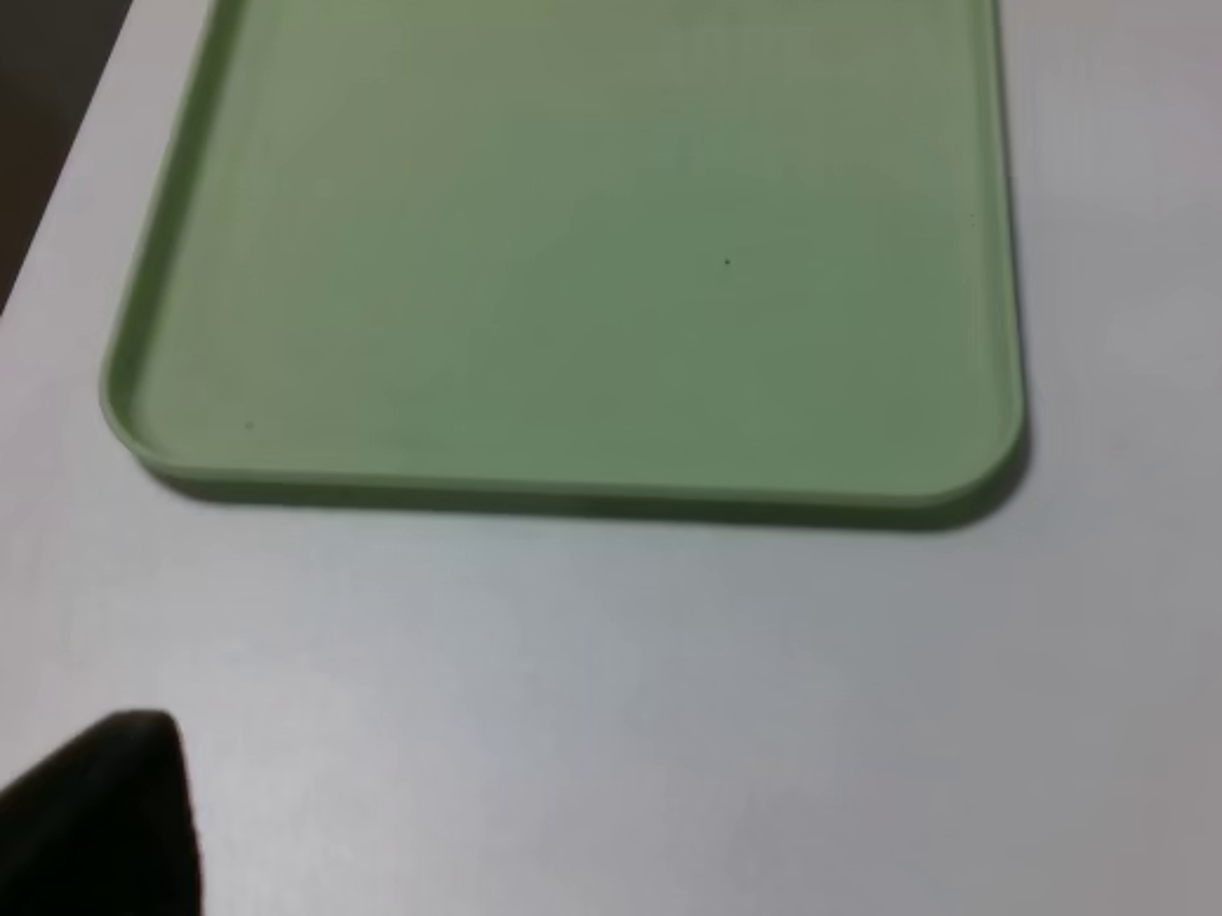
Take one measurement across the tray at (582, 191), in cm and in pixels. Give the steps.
Physical size ≈ 25.9 cm
Opposite edges: (156, 197), (1004, 197)
Size in pixels = 1004 − 156 = 848 px
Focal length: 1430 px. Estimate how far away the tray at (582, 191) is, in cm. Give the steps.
Depth = focal length × physical size ÷ size in pixels = 1430 × 25.9 ÷ 848 = 43.7 cm
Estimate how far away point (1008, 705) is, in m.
0.36
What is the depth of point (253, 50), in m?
0.48
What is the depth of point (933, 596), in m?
0.38
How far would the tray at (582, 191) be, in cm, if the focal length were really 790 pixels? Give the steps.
Depth = focal length × physical size ÷ size in pixels = 790 × 25.9 ÷ 848 = 24.1 cm
